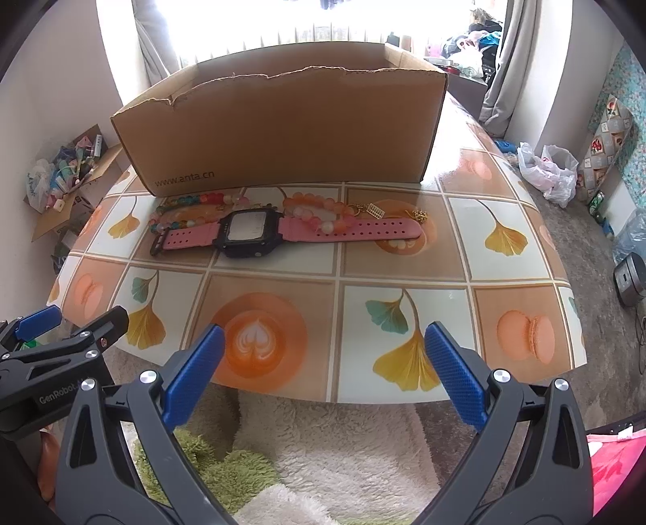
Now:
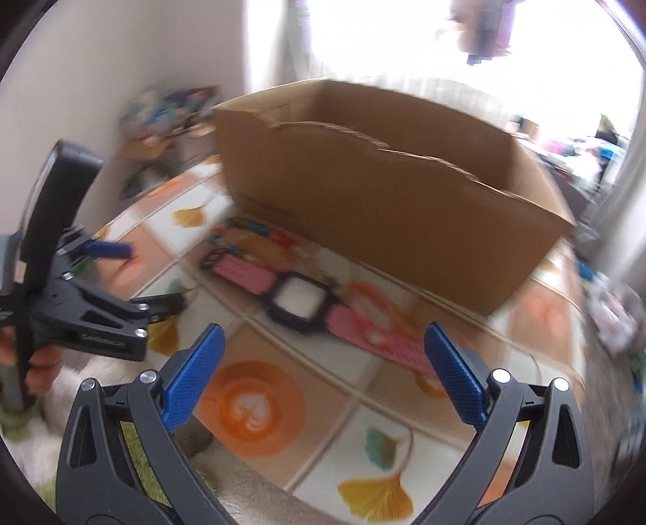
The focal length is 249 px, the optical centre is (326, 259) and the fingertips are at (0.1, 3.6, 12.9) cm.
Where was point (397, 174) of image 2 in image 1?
[287, 92]
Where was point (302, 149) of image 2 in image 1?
[202, 108]
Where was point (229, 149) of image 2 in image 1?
[139, 148]
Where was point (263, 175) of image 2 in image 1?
[175, 151]
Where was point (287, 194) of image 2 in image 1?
[201, 155]
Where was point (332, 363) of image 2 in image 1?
[301, 265]
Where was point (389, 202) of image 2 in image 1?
[288, 117]
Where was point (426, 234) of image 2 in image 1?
[330, 130]
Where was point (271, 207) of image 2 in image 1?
[192, 178]
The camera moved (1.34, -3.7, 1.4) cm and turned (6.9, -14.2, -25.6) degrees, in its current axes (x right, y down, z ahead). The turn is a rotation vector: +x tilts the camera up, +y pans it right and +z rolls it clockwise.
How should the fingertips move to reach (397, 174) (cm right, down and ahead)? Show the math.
Same point in image 1: (287, 92)
Lens distortion: too large to triangulate
Estimated depth ≈ 11.9 cm
Right of the camera ≈ 3.7 cm
Down from the camera ≈ -4.4 cm
Offset = (right, down, depth) − fingertips = (3.7, -4.4, 11.9) − (0.1, 3.6, 12.9) = (3.6, -8.0, -1.0) cm
Would the fingertips close on that exact spot? no
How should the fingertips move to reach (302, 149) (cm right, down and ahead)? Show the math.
Same point in image 1: (202, 108)
Lens distortion: too large to triangulate
Estimated depth ≈ 13.9 cm
Right of the camera ≈ -1.4 cm
Down from the camera ≈ -6.6 cm
Offset = (right, down, depth) − fingertips = (-1.4, -6.6, 13.9) − (0.1, 3.6, 12.9) = (-1.5, -10.2, 1.0) cm
Would the fingertips close on that exact spot? no
